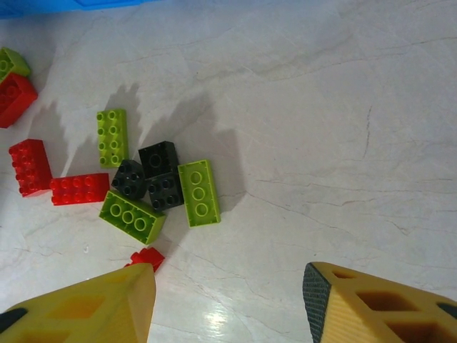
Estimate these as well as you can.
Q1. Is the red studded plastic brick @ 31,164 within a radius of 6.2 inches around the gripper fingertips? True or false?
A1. False.

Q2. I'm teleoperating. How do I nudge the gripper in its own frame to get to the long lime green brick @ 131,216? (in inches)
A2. 4.0 left, 4.0 down, 7.0 forward

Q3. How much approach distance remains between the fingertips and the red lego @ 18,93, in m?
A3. 0.269

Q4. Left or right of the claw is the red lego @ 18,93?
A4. left

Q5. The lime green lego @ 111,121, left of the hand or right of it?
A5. left

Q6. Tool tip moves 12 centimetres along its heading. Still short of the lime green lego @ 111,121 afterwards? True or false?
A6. True.

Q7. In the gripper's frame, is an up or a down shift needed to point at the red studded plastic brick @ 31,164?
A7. down

